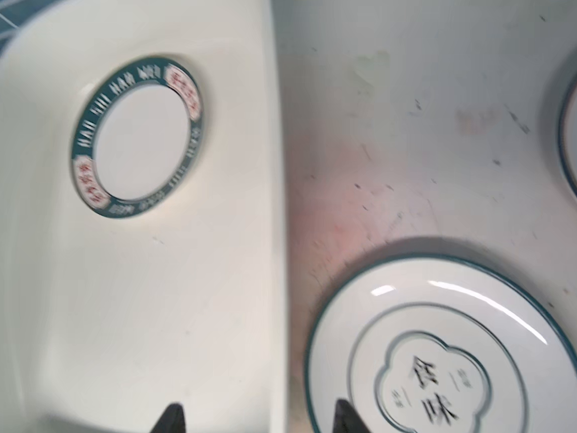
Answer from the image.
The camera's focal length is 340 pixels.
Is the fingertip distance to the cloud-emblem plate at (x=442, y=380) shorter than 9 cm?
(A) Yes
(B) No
(B) No
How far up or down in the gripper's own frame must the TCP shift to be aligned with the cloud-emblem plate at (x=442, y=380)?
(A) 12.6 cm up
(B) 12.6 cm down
(B) 12.6 cm down
